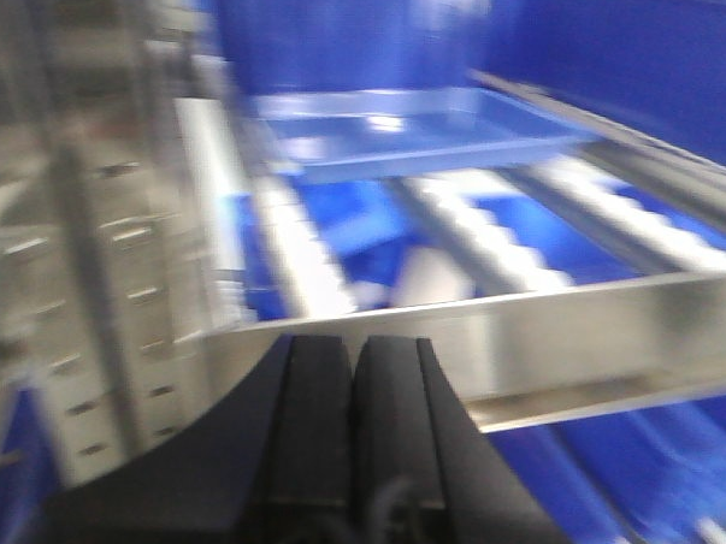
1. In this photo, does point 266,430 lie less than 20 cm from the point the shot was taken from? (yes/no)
yes
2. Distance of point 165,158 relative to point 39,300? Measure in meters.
It's about 0.124 m.
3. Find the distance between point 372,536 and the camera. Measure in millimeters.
Point 372,536 sits about 74 mm away.
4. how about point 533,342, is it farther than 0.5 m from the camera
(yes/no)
no
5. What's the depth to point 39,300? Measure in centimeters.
I'd estimate 36.5 cm.
